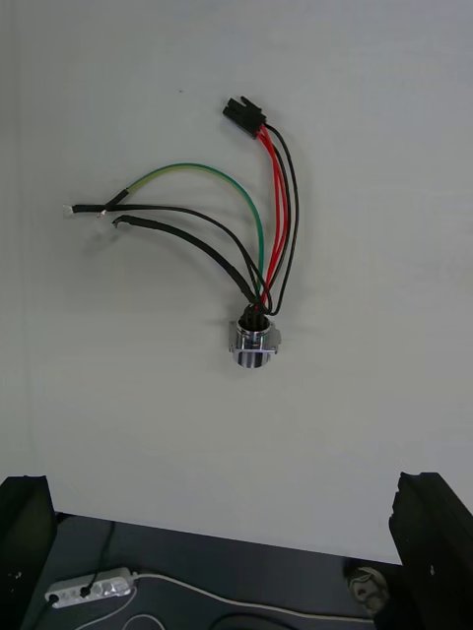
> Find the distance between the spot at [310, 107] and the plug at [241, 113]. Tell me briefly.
Just about 4.3 centimetres.
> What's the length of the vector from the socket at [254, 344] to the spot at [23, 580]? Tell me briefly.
I'd say 17.6 centimetres.
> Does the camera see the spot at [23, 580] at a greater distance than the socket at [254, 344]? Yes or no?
no
